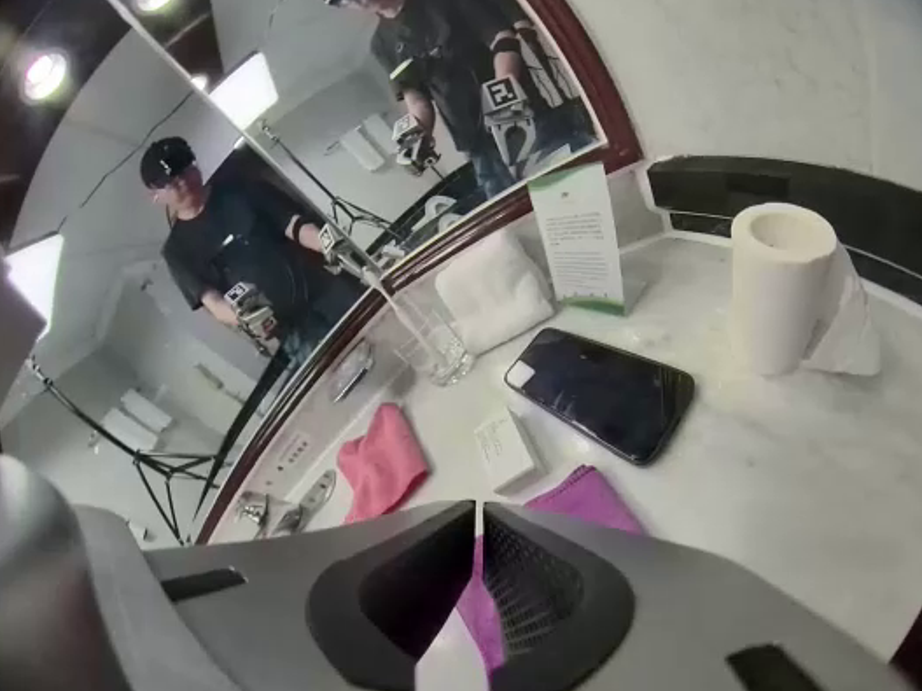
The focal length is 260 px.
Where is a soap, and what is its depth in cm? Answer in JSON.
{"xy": [502, 452], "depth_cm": 21.5}
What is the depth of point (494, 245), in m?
0.292
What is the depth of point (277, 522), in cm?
33.9
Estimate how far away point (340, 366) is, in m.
0.401
